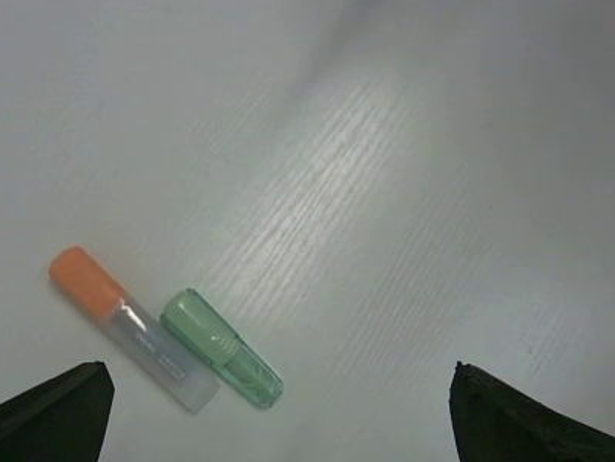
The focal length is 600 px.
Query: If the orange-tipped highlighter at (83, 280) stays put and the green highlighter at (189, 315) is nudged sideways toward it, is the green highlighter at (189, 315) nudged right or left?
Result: left
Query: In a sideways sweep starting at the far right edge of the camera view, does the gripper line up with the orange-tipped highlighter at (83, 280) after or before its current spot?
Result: after
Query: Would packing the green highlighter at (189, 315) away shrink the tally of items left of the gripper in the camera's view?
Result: yes
